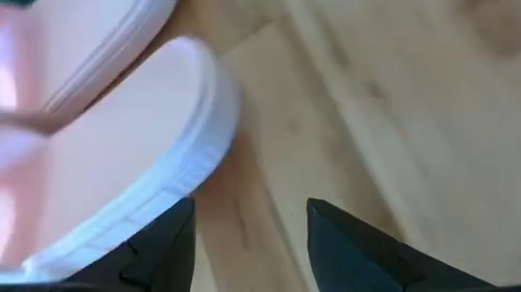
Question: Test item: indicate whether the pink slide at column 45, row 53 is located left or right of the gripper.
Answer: Left.

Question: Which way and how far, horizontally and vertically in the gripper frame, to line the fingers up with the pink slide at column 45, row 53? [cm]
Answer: 13.4 centimeters left, then 4.0 centimeters up.

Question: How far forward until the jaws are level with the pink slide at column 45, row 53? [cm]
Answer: 15.1 centimeters.

